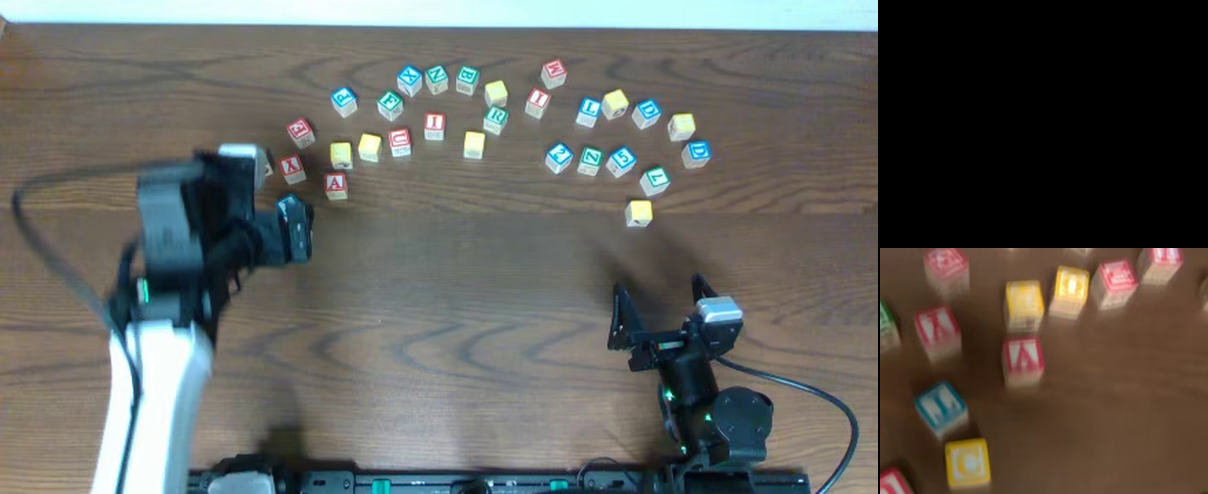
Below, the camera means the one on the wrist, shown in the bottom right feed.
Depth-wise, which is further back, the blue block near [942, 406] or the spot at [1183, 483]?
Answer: The spot at [1183, 483]
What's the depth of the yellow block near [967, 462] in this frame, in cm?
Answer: 25.7 cm
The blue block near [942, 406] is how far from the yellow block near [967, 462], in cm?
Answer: 4.6 cm
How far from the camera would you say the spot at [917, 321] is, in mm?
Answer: 291 mm
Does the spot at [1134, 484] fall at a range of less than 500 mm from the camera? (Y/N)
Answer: Y
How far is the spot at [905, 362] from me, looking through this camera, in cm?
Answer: 30.6 cm
